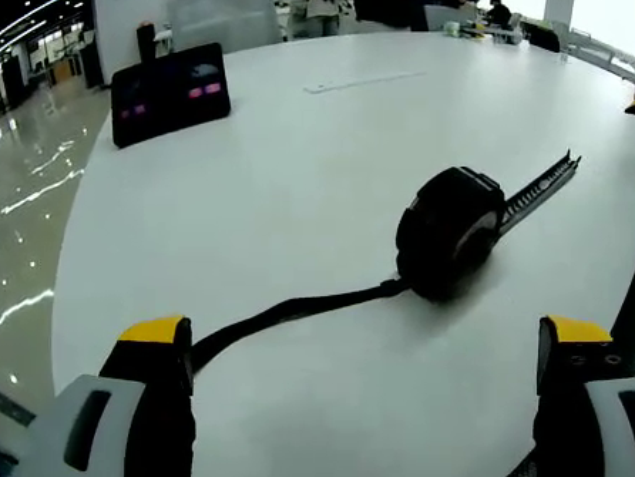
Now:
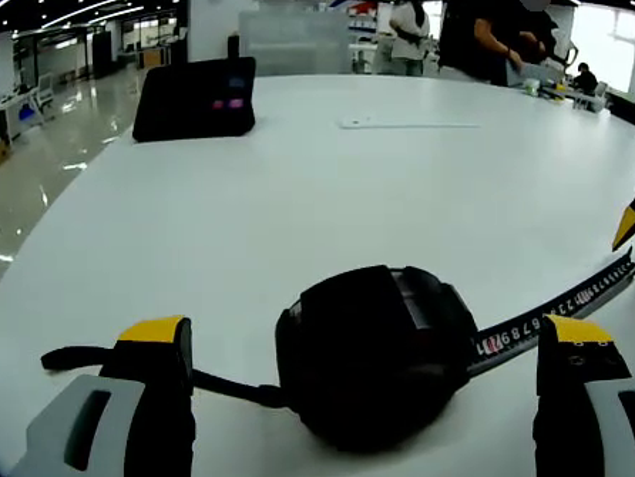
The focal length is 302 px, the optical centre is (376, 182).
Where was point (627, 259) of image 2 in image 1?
[568, 158]
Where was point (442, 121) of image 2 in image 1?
[388, 73]
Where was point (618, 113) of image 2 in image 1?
[537, 42]
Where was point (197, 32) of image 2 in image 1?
[105, 31]
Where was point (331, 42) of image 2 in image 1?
[258, 14]
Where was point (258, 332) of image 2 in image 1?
[350, 254]
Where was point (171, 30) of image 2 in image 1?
[76, 37]
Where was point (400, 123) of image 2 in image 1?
[355, 80]
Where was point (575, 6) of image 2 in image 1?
out of view
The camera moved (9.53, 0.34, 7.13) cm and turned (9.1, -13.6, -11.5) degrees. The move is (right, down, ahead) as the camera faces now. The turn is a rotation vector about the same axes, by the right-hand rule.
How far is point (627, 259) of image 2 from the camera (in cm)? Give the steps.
Match in image 1: (568, 158)
Lens distortion: too large to triangulate
Estimated depth ~ 22.4 cm
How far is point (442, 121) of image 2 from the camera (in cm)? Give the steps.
Match in image 1: (388, 73)
Lens distortion: small
With the camera's turn undone = (388, 73) rotated by (-9.1, 13.6, 11.5) degrees = (477, 133)
Parallax in x = 477 - 442 = 35 px
Pixels from centre = 477 - 376 = 101 px
Depth = (focal length * move right - pixels from centre * move ahead) / parallax = (302 * 9.53 - 101 * 7.13) / 35 = (2878.06 - 720.13) / 35 = 2157.93 / 35 = 61.7 cm
